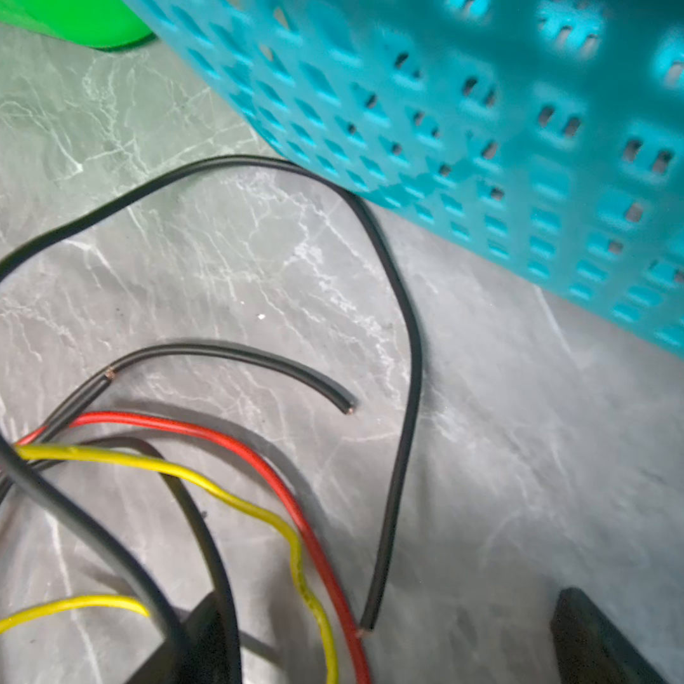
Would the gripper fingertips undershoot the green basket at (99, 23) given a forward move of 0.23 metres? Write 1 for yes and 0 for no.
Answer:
0
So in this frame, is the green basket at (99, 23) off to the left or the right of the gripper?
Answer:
left
